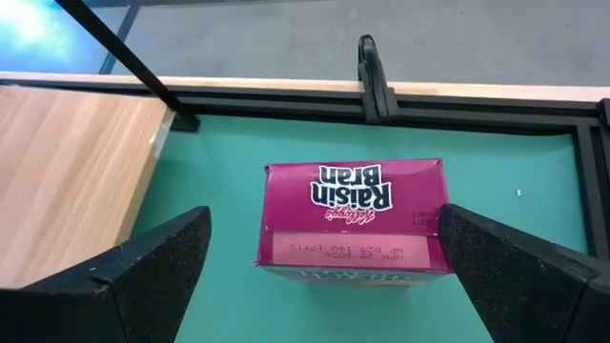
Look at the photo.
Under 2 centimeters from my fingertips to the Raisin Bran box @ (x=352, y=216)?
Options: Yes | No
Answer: Yes
